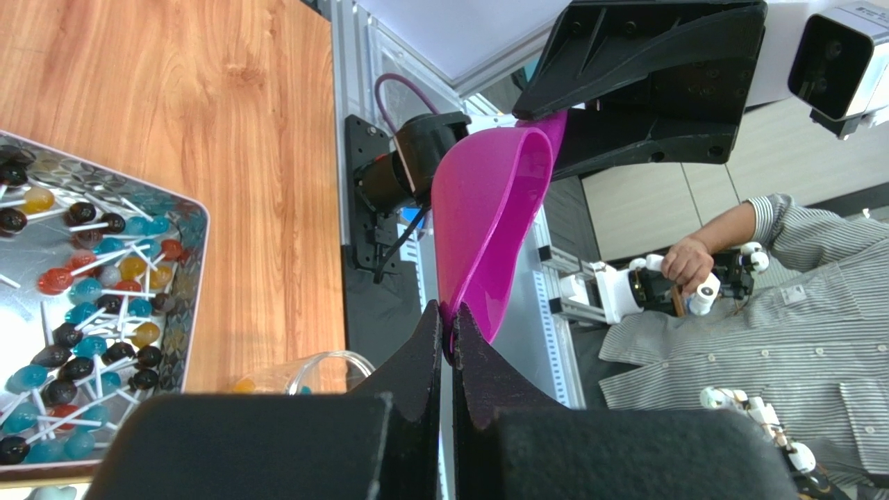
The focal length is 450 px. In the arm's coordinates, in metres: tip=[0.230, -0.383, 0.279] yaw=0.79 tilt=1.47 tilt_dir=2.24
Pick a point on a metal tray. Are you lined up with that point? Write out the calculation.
Metal tray: pixel (35, 251)
Going straight down, the gripper lands at: (140, 412)
Offset right in the image ≈ -0.090 m
Offset up in the image ≈ 0.080 m
Image right, in the arm's axes = (cos(yaw), sin(yaw)) = (cos(0.79), sin(0.79)) = (0.704, 0.710)
Image up, in the arm's axes = (-sin(yaw), cos(yaw)) = (-0.710, 0.704)
Move = offset right * image right + offset up * image up = -0.090 * (0.704, 0.710) + 0.080 * (-0.710, 0.704) = (-0.120, -0.008) m
Target = tip + move = (0.230, -0.383) + (-0.120, -0.008) = (0.110, -0.391) m
Length of the move = sqrt((-0.120)^2 + (-0.008)^2) = 0.120 m
Lined up (within 0.02 m)? 0.120 >= 0.02, so no
